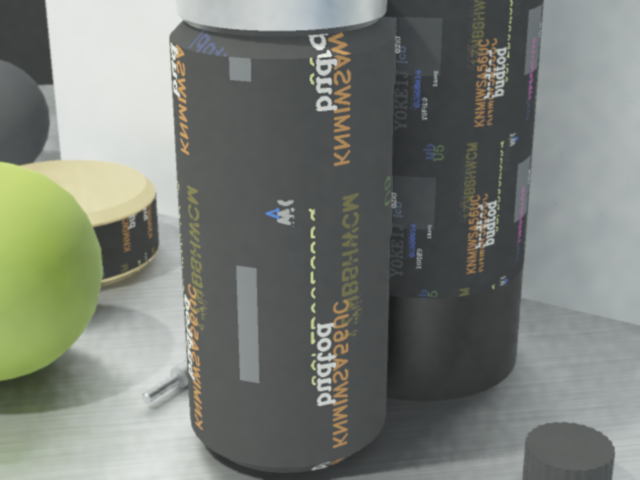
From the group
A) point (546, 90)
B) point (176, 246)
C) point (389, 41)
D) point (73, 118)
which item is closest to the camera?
point (389, 41)

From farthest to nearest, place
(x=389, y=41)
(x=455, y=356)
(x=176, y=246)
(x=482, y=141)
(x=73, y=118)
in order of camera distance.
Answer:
(x=73, y=118) → (x=176, y=246) → (x=455, y=356) → (x=482, y=141) → (x=389, y=41)

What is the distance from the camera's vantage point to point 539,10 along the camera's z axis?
0.352 meters

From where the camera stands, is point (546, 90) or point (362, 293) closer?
point (362, 293)

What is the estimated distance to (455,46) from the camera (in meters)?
0.335

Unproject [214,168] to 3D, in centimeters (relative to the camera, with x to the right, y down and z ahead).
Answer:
(-2.9, -2.0, 30.4)

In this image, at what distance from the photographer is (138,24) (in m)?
0.521

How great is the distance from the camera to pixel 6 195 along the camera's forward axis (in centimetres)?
36.8

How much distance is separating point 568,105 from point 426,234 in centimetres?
10.2

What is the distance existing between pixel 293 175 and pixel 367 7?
5.0 cm

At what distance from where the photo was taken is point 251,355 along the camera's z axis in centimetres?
32.2

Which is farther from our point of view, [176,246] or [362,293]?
[176,246]

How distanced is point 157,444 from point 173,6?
0.231 meters

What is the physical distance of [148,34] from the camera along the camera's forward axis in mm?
520

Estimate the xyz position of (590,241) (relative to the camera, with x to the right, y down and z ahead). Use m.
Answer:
(0.108, 0.001, 0.436)

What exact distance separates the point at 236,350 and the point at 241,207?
0.046m

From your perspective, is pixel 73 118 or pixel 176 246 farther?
pixel 73 118

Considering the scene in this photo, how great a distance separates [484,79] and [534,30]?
1.04 inches

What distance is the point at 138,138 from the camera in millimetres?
545

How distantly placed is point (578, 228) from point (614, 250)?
0.054 ft

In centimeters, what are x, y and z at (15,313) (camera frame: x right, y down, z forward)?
(-10.1, 2.4, 36.0)

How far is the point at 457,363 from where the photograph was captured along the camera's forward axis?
379 millimetres

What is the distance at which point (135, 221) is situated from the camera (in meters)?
0.471
